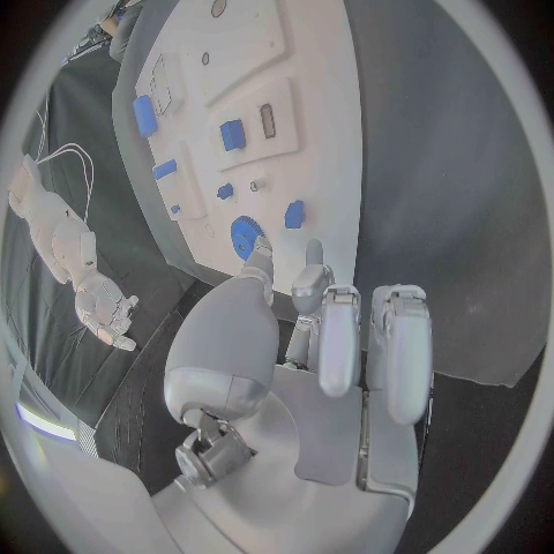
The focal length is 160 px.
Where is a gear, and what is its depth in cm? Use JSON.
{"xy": [245, 239], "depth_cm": 20.3}
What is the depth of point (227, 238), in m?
0.259
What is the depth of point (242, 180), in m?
0.173
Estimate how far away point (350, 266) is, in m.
0.161
